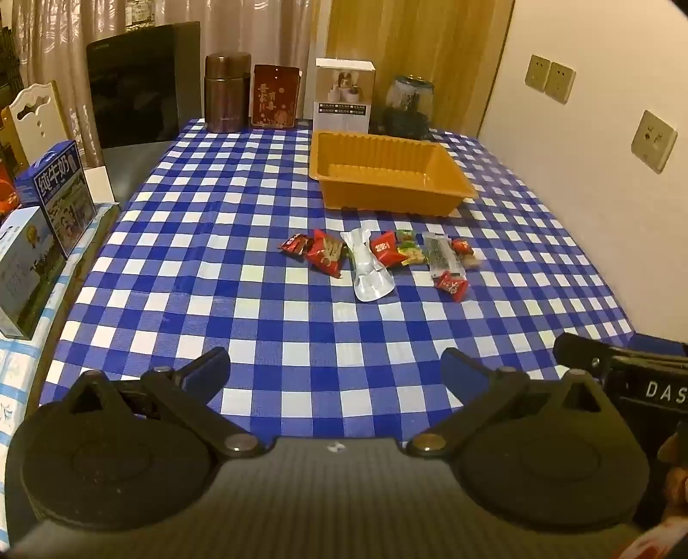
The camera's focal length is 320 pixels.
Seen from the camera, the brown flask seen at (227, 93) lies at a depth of 0.624 m.
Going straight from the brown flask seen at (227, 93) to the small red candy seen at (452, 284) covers 0.626 m.
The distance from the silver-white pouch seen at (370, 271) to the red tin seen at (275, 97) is 0.527 m.
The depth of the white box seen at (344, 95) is 0.652 m.
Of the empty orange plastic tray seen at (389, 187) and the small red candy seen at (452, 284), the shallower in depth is the small red candy.
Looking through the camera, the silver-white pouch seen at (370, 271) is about 0.390 m away.
